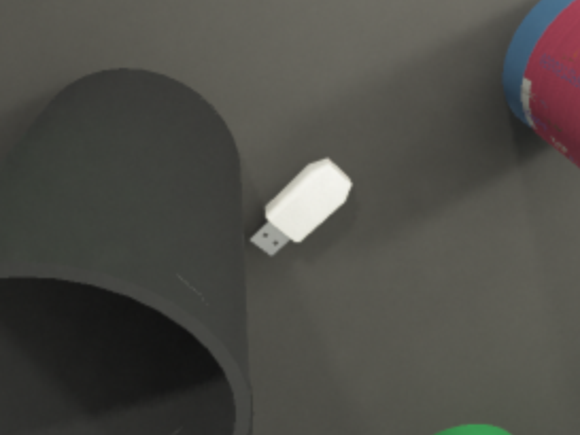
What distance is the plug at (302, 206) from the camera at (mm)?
Roughly 202 millimetres from the viewpoint.

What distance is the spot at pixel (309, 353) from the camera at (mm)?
Roughly 253 millimetres from the viewpoint.

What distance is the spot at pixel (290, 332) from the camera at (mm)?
Roughly 245 millimetres from the viewpoint.

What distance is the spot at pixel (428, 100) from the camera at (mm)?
Roughly 198 millimetres from the viewpoint.

